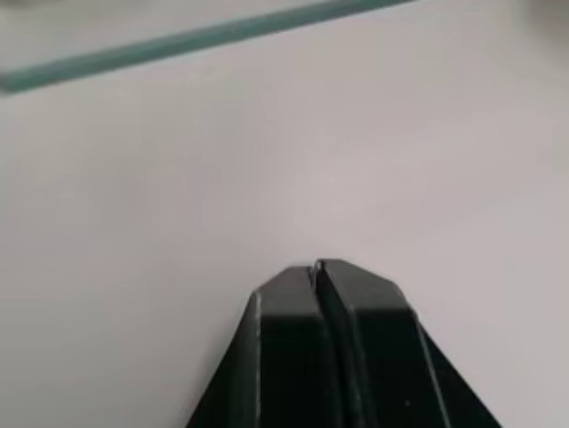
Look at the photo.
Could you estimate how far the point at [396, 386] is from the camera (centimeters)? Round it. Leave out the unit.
7
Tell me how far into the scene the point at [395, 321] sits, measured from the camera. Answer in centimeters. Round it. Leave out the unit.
7
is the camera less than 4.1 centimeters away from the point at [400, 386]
no
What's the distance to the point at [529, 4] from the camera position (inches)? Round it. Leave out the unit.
6
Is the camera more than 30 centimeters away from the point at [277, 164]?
no
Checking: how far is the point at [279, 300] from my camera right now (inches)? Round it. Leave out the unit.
3
